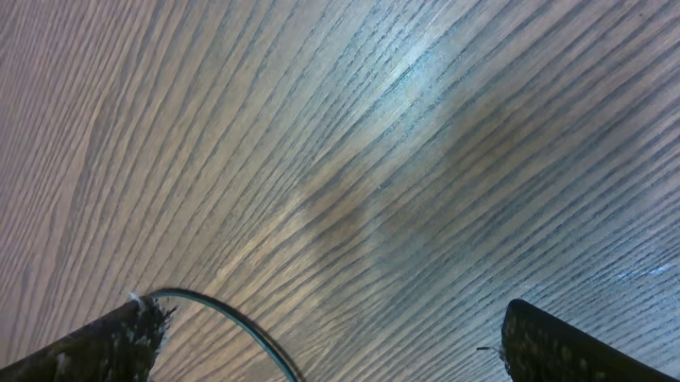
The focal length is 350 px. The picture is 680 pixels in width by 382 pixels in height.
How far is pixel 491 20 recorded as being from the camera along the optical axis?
0.421 ft

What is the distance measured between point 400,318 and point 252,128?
0.120 meters

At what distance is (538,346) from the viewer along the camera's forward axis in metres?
0.080

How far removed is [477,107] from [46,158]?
0.271 m

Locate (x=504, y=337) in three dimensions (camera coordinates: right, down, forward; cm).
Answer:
(4.7, 4.2, 9.6)

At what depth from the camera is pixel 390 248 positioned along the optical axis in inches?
6.43

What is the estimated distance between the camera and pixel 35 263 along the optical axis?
26.4cm

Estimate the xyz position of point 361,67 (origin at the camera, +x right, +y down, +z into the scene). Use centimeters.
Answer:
(1.1, -5.3, 14.8)

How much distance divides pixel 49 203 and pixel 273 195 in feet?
0.597

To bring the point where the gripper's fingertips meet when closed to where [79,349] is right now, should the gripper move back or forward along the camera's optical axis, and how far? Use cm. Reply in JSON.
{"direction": "back", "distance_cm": 3.1}

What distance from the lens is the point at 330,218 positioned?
0.170 metres

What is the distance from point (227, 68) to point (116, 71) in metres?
0.076

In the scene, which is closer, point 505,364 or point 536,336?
point 536,336

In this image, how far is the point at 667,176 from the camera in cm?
12.2

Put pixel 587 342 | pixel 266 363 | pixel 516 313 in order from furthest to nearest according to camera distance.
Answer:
pixel 266 363 > pixel 516 313 > pixel 587 342

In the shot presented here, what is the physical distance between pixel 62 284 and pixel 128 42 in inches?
7.61

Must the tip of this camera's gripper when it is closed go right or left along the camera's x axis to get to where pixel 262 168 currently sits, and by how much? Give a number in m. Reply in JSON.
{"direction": "left", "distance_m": 0.038}

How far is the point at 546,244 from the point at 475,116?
60 mm

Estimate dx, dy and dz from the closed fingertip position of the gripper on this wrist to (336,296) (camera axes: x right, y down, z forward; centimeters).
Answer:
(0.0, 2.1, 8.5)

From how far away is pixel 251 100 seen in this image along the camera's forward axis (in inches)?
6.67

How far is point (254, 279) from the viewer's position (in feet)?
0.640

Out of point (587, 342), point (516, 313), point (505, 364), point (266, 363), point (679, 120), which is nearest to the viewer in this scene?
point (587, 342)

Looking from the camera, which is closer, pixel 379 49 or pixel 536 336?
pixel 536 336

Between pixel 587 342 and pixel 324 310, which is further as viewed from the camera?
pixel 324 310

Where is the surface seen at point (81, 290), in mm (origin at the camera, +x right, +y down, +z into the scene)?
(-189, 75, 252)

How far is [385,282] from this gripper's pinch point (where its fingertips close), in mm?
78

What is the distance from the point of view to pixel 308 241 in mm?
177
